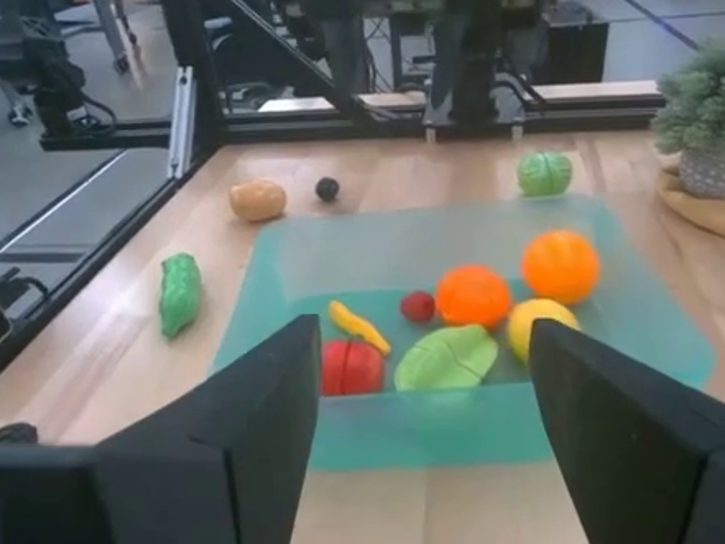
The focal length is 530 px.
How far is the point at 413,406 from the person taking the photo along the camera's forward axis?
25.4 centimetres

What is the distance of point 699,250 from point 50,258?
245.7cm

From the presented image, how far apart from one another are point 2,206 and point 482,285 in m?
3.228

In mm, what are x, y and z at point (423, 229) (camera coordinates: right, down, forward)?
(47, -33, 407)

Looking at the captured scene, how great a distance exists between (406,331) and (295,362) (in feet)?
1.027

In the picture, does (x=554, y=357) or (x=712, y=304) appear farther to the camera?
(x=712, y=304)

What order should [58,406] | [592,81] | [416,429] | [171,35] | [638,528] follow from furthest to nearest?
[592,81], [171,35], [58,406], [416,429], [638,528]

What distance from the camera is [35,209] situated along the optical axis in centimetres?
276.5

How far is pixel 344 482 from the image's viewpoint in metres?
0.292

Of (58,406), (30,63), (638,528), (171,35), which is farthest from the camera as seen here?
(30,63)

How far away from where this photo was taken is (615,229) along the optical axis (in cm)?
35.9

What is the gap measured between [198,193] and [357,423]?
0.451m

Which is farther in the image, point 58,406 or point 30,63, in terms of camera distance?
point 30,63

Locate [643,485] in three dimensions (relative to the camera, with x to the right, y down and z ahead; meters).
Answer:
(0.037, 0.028, 0.069)

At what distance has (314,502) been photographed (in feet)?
0.934

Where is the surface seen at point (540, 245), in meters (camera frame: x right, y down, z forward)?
(0.127, -0.019, 0.375)

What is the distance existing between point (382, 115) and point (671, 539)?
2.231ft

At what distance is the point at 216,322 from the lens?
1.401 feet

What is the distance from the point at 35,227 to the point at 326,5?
8.845 feet

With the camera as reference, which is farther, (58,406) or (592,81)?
(592,81)

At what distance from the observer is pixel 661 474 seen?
0.213ft

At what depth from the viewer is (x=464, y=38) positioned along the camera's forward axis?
35.7 cm

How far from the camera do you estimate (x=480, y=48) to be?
0.367 m
